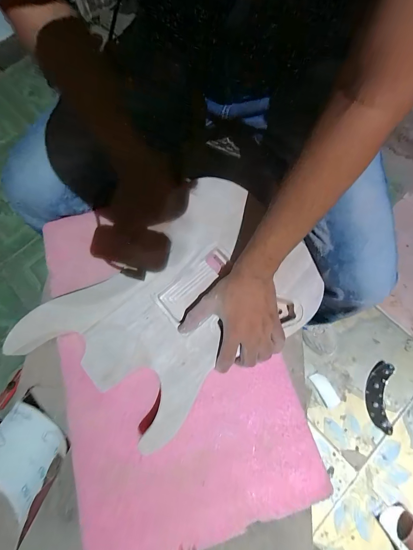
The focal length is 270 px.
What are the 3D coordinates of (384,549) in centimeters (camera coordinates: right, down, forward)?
(43.2, 66.5, 67.3)

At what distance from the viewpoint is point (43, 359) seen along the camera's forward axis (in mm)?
441

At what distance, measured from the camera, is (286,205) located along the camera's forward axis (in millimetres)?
297

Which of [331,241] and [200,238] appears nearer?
[331,241]

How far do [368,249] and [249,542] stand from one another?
41.3cm

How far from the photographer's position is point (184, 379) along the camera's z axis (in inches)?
14.96

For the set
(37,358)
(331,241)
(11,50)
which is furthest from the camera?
(11,50)

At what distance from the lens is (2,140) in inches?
42.66

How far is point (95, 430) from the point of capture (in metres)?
0.401

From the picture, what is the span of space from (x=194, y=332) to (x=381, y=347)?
0.691 metres

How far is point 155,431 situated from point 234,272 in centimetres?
23.2

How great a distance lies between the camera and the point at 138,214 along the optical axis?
505mm

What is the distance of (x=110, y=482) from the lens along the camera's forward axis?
0.381 m

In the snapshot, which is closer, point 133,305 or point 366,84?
point 366,84

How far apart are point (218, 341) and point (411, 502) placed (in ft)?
2.493

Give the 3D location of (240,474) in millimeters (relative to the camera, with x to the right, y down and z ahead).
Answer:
(48, 277, 387)

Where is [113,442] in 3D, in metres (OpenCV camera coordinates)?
(-0.131, 0.237, 0.398)

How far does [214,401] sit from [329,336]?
0.513 m

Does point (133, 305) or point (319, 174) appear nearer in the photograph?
point (319, 174)

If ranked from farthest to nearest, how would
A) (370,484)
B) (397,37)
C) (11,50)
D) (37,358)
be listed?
(11,50), (370,484), (37,358), (397,37)

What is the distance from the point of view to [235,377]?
0.419 metres

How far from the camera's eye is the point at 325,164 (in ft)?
0.818

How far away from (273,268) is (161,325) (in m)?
0.181
